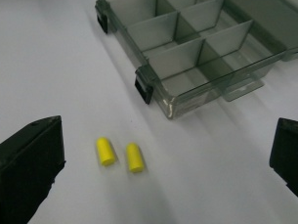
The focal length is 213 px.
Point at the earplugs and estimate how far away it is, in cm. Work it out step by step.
Location: (105, 151)
Edge pixels: (99, 138), (109, 164)
Span in the image = sqrt((109 - 99)**2 + (164 - 138)**2) = 28 px
True span ~ 2.4 cm
Depth = focal length * true span / span in the image = 213 * 2.4 / 28 = 18.3 cm
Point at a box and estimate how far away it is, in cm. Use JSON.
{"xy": [182, 53], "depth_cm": 21.2}
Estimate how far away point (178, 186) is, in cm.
17.6
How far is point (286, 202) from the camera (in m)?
0.169
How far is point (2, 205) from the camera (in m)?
0.056
